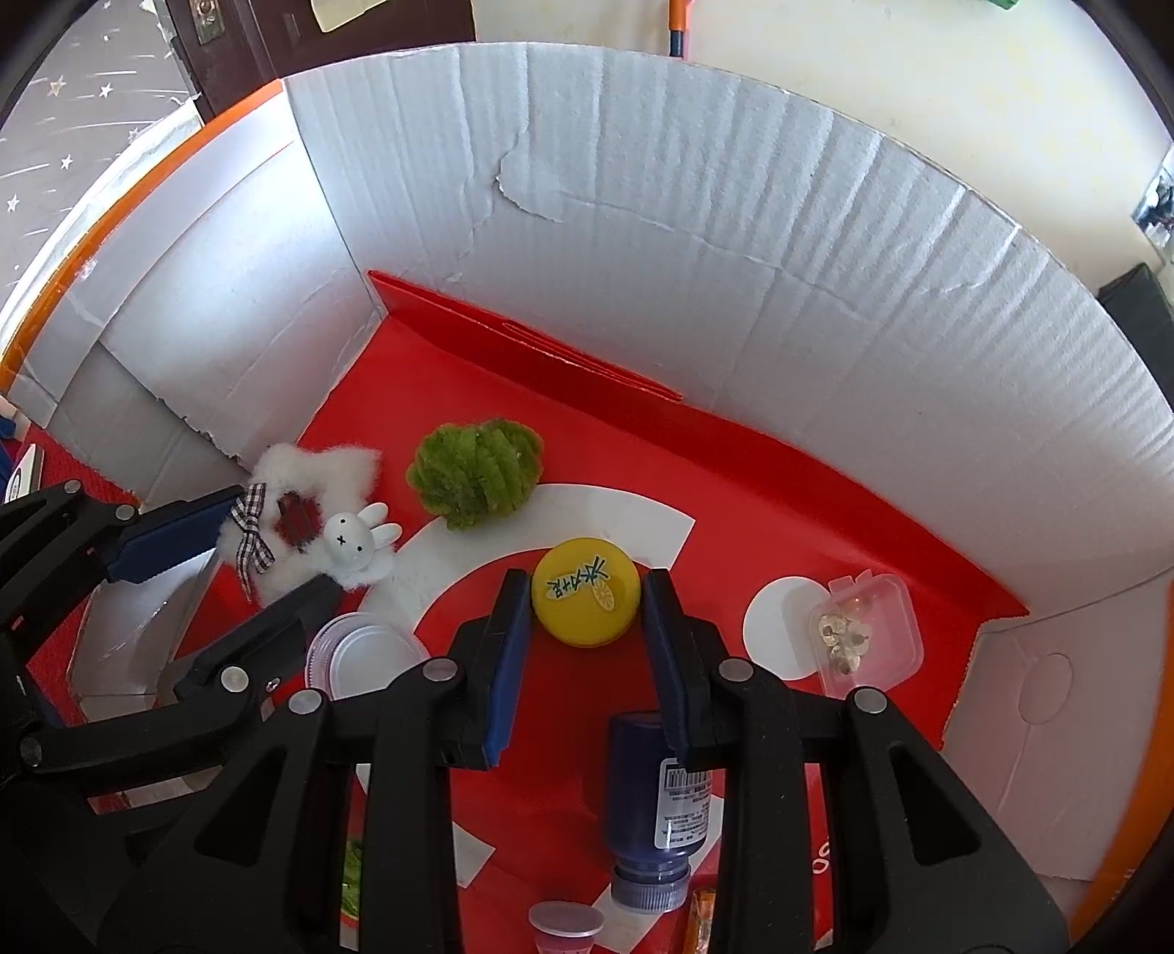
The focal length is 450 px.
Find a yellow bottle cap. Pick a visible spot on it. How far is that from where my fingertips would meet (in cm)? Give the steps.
Where the fingertips would meet: pixel (589, 596), depth ≈ 12.9 cm
Yellow bottle cap: pixel (585, 588), depth ≈ 11.5 cm
Forward = object depth - fingertip depth = 11.5 - 12.9 = -1.4 cm
Right of the fingertips ≈ -0.1 cm
Down from the fingertips ≈ -0.6 cm
Distance = sqrt(forward^2 + right^2 + down^2) = sqrt((-1.4)^2 + (-0.1)^2 + (-0.6)^2) = 1.5 cm
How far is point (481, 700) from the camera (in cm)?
7.0
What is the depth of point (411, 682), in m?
0.070
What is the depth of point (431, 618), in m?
0.134
